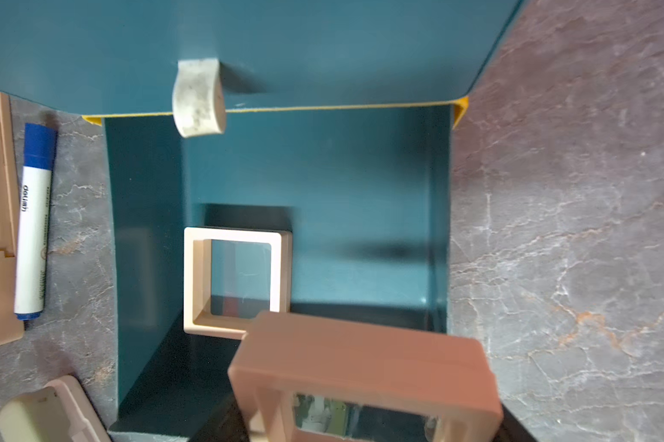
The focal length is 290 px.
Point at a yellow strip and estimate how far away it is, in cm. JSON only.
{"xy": [461, 104], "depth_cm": 12.2}
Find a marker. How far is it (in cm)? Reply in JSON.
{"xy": [40, 136], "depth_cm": 22.2}
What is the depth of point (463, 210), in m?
0.193
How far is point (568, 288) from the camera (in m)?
0.187
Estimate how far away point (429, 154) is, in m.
0.188
